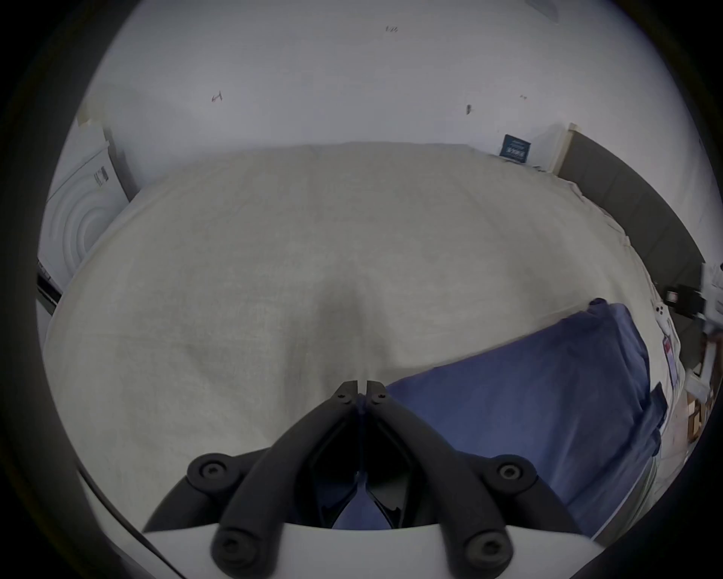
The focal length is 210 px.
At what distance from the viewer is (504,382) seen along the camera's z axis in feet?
0.542

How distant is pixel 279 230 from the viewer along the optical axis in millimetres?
296

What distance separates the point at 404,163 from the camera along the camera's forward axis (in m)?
0.488

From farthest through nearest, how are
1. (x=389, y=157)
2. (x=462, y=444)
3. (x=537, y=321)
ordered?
(x=389, y=157)
(x=537, y=321)
(x=462, y=444)

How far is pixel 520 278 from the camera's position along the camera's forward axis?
260 mm

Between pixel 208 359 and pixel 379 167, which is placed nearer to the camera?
pixel 208 359

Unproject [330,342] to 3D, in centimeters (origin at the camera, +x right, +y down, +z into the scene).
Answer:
(-3.0, 5.1, 20.0)

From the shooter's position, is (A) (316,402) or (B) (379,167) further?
(B) (379,167)

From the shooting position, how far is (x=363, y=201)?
34.9 cm

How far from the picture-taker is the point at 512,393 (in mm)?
158

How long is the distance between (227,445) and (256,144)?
3.097 ft

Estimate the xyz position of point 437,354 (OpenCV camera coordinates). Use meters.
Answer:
(0.074, 0.064, 0.196)

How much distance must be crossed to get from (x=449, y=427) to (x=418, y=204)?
339mm

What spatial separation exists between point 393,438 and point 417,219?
1.041 ft

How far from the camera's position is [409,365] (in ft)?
0.623

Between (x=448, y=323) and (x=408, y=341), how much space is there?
0.051 metres

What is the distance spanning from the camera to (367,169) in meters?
0.447

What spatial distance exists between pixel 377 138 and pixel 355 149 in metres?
0.220

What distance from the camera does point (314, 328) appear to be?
0.682 ft

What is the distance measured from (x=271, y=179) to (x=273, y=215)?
174mm

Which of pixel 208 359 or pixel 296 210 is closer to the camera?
pixel 208 359

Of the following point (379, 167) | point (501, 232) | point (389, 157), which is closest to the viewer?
point (501, 232)

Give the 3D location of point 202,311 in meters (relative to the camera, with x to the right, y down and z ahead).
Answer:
(-0.193, 0.027, 0.212)
